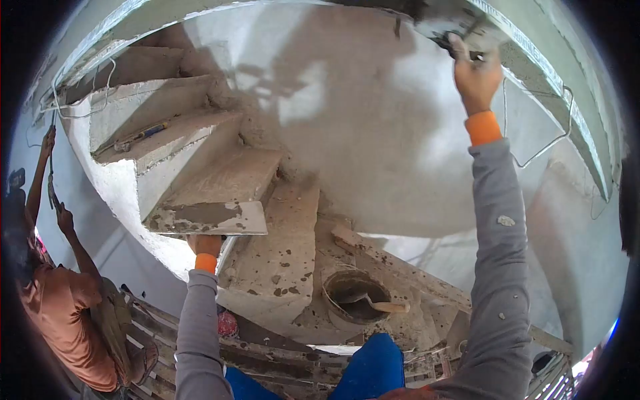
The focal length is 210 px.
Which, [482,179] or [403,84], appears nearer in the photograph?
[482,179]

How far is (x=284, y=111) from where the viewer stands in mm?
983

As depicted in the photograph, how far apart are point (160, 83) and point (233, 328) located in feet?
8.599

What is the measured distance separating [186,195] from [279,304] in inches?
19.01

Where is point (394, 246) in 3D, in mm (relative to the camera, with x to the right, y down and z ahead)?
(549, 322, 1483)

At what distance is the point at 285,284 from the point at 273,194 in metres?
0.586

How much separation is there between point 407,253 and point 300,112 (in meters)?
1.296

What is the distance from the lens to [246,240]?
73.9cm

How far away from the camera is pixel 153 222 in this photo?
0.360 m

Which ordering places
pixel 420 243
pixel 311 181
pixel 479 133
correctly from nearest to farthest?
pixel 479 133, pixel 311 181, pixel 420 243

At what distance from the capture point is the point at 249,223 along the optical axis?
46.0 centimetres

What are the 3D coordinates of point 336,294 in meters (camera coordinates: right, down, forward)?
(0.053, 0.339, 0.718)

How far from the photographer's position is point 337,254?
3.510 feet

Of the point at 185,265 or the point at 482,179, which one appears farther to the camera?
the point at 185,265

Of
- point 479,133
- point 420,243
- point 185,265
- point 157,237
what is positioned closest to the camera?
point 479,133

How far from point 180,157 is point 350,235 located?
908 millimetres

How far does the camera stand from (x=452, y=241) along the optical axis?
1.494 meters

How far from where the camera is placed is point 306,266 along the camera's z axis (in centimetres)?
68.8

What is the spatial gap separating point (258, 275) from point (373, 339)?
1.422ft

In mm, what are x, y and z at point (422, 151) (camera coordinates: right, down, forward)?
(605, -321, 1110)

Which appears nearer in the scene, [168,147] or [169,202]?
[168,147]

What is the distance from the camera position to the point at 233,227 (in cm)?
43.7

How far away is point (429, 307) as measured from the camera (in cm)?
194.9
